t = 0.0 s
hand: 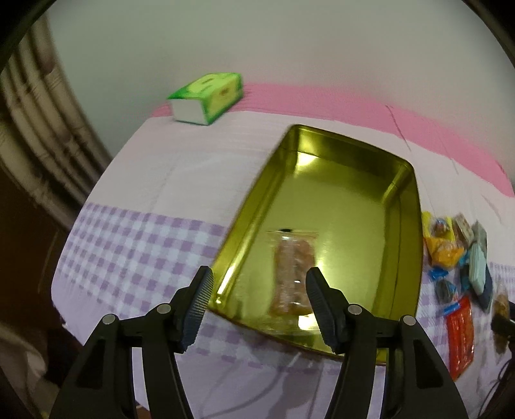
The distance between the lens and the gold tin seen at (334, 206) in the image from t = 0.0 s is 22.4 cm.
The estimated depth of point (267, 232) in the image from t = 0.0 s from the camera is 21.0 cm.
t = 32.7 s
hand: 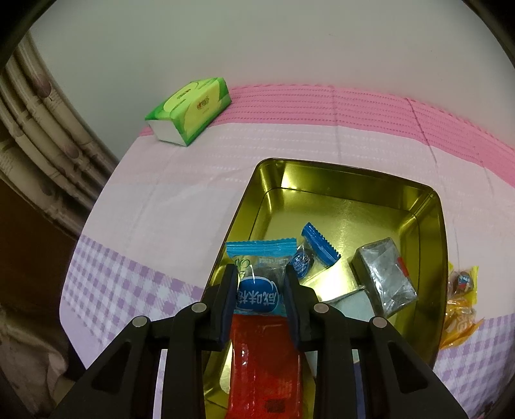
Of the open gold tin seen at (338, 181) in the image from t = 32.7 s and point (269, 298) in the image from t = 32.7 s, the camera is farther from the open gold tin seen at (338, 181) in the image from t = 32.7 s.
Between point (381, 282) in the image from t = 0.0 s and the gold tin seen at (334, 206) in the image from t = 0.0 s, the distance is 10.4 cm.
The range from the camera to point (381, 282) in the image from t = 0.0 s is 17.4 cm.
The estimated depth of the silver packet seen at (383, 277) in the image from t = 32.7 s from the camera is 12.6 cm.
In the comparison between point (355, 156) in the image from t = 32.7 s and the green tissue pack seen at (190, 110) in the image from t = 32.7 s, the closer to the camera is point (355, 156) in the image from t = 32.7 s.
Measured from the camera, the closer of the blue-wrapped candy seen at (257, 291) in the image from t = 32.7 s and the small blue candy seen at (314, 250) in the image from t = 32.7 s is the blue-wrapped candy.
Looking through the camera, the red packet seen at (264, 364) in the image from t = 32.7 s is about 11.0 cm away.
